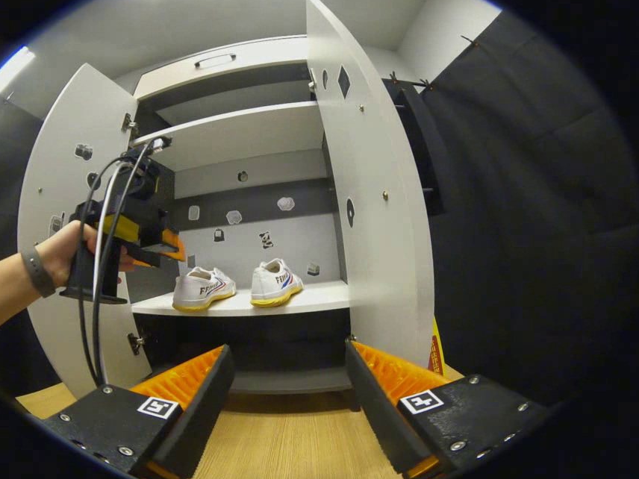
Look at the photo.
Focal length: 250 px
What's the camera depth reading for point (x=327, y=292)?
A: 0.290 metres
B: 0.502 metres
B
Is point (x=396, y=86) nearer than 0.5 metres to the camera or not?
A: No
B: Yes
A
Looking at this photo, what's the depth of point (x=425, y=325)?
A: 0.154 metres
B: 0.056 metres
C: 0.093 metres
A
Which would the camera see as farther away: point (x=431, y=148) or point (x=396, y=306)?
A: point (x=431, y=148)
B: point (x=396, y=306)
A
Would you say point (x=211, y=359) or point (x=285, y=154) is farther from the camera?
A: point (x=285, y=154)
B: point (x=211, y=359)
A
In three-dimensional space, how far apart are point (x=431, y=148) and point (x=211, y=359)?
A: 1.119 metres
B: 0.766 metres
A
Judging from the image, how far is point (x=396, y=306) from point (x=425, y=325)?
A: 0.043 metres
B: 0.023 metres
A
